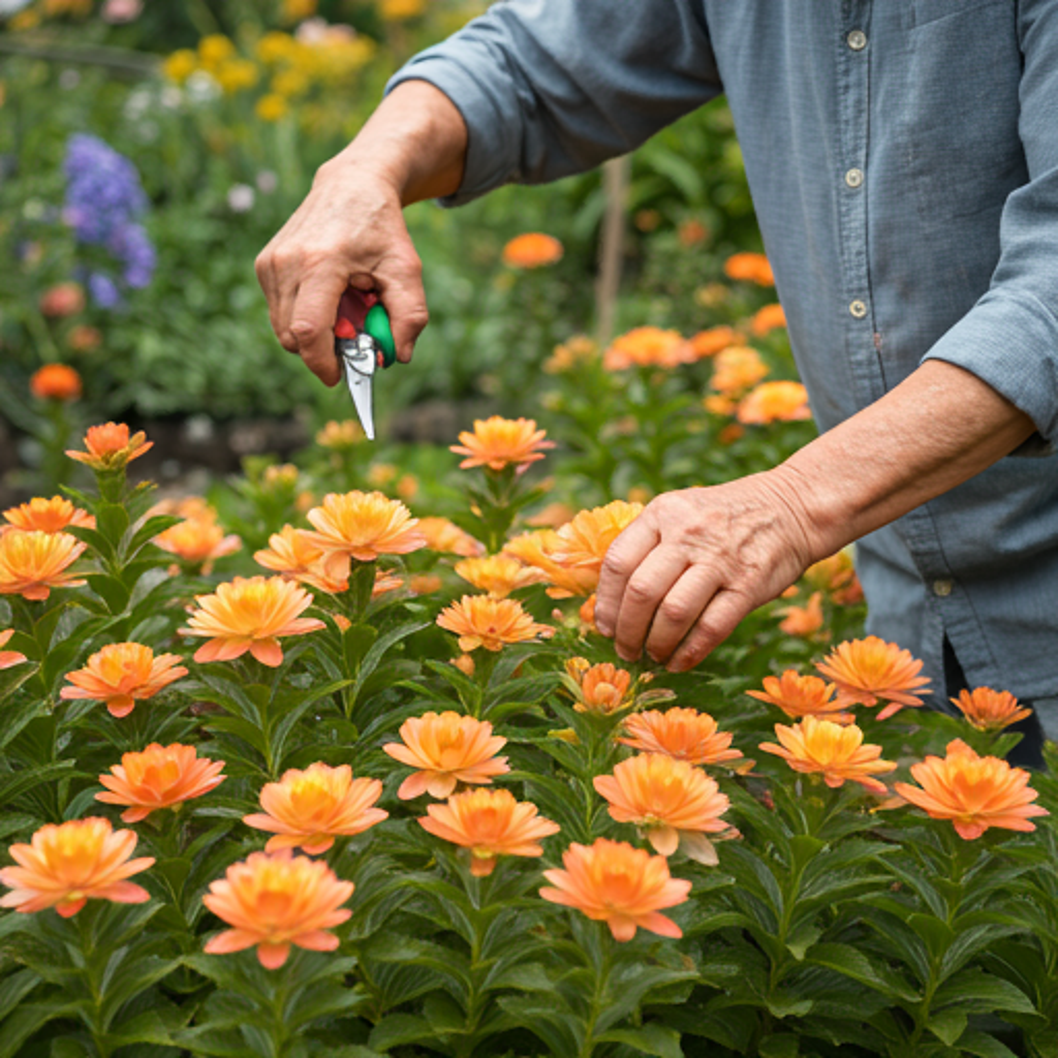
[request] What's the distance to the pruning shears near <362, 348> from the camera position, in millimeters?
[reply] About 1367 millimeters from the camera.
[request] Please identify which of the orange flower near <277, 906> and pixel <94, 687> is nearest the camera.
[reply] Pretty sure it's the orange flower near <277, 906>.
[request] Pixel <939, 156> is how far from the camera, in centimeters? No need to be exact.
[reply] Its depth is about 138 centimeters.
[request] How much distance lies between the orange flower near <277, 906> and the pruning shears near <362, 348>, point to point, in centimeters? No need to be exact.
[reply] Estimated: 59 centimeters.
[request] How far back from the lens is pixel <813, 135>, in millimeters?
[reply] Roughly 1479 millimeters from the viewpoint.
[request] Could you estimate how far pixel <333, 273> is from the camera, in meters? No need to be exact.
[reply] Close to 1.34 meters.
